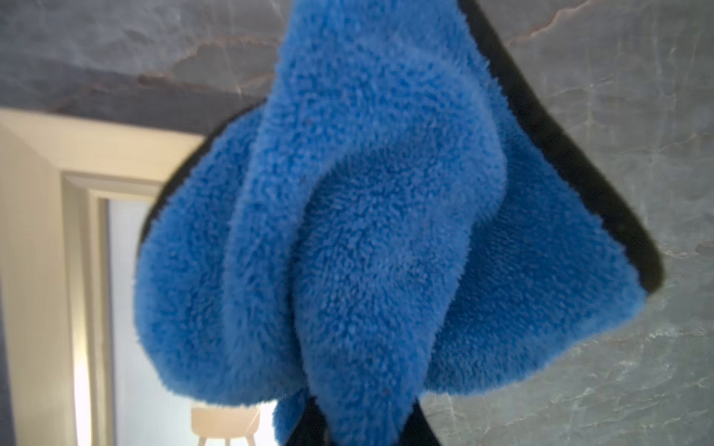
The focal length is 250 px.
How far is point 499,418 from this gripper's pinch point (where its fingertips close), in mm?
107

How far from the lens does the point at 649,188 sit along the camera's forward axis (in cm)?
13.0

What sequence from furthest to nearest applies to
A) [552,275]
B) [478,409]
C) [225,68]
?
1. [478,409]
2. [225,68]
3. [552,275]

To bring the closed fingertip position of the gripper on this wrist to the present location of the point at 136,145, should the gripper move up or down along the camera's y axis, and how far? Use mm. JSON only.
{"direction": "up", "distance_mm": 79}

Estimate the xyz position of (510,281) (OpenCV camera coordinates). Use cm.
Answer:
(4.9, 1.8, 7.9)

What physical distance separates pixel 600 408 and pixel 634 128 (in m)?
0.15

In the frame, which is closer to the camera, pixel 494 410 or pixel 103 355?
pixel 103 355

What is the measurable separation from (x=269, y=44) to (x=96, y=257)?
11.0 cm

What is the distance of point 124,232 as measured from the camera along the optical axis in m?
0.10

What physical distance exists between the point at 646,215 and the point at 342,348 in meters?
0.18

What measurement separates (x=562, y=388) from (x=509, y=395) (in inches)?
1.30

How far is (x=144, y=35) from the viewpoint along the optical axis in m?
0.09

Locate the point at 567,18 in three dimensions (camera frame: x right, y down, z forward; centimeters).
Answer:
(9.4, -8.4, 11.0)

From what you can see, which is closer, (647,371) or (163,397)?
(163,397)

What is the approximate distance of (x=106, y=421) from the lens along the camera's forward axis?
115 millimetres

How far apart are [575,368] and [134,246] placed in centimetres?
23.4

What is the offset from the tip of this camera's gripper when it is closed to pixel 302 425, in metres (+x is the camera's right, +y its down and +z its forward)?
(-0.018, -0.005, -0.034)

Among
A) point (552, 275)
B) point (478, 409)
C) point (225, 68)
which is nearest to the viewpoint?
point (552, 275)

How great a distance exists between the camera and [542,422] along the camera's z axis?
14.8 centimetres

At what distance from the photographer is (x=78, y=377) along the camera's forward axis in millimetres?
111

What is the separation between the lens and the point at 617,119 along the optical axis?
0.12 m

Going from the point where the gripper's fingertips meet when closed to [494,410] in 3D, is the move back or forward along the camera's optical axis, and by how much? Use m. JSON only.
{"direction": "forward", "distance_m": 0.047}

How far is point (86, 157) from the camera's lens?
0.10 meters

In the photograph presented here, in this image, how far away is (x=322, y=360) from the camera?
2.44 inches

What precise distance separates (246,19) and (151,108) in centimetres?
4.9

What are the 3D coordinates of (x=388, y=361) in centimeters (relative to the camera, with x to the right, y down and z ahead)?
(0.8, 3.3, 6.2)

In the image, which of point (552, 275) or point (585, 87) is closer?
point (552, 275)
